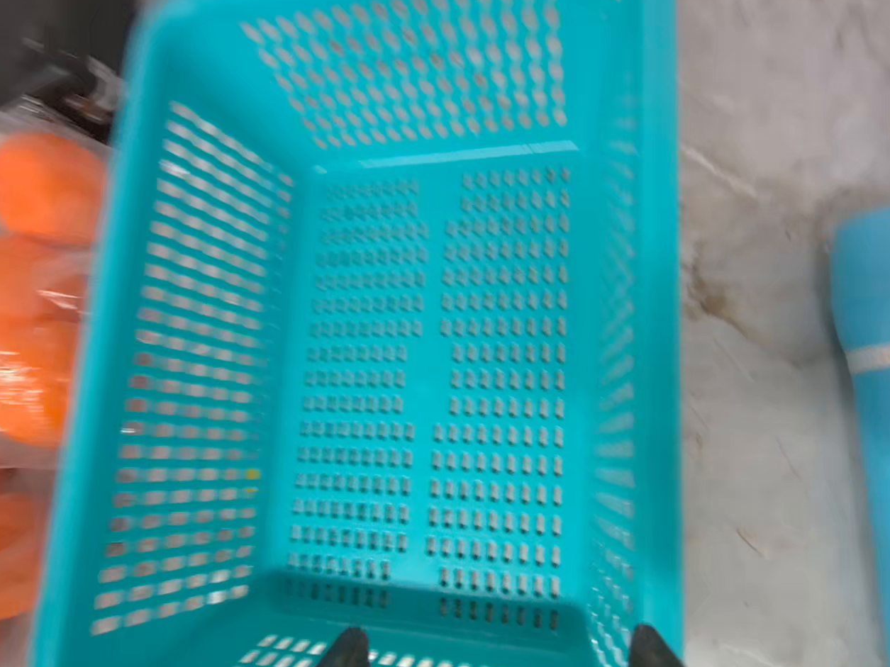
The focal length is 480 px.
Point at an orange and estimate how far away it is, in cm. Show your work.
Position in the image: (42, 178)
Endpoints: (30, 235), (51, 133)
Span in pixels = √((51 - 30)² + (235 - 133)²) = 104 px
Real span ≈ 6.8 cm
Distance from the camera = focal length · real span / span in pixels = 480 · 6.8 / 104 = 31.4 cm
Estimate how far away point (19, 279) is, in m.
0.293
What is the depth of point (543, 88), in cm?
26.8
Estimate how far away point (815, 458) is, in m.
0.246
